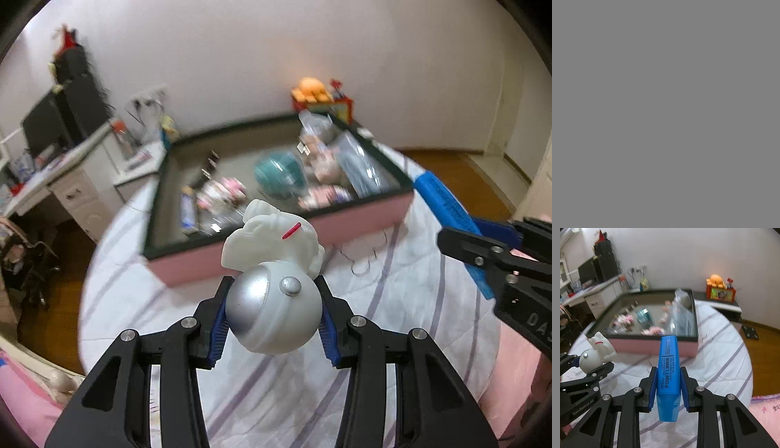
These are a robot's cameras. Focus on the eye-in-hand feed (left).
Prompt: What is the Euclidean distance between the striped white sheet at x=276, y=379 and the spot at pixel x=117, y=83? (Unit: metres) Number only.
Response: 1.51

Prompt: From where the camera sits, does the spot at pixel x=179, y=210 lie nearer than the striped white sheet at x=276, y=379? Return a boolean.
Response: False

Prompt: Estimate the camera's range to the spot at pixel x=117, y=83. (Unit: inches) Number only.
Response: 31

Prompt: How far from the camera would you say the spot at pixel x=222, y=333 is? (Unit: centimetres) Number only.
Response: 8

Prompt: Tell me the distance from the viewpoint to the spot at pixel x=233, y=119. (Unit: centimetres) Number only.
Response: 119

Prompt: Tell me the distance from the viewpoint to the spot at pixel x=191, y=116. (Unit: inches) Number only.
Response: 44

